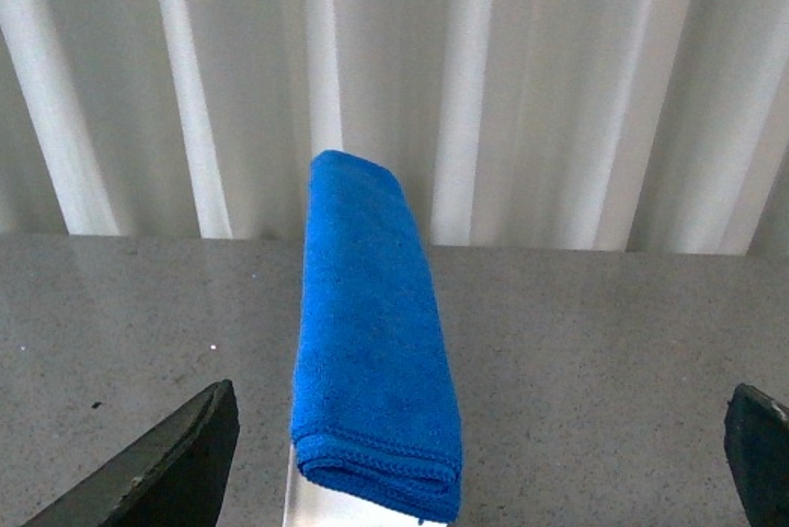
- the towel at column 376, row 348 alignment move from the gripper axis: 3 cm left and 13 cm down
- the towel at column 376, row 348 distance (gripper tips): 24 cm
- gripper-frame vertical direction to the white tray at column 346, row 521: down
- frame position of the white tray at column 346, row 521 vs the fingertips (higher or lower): lower
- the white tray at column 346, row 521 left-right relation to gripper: left
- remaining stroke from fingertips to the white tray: 18 cm
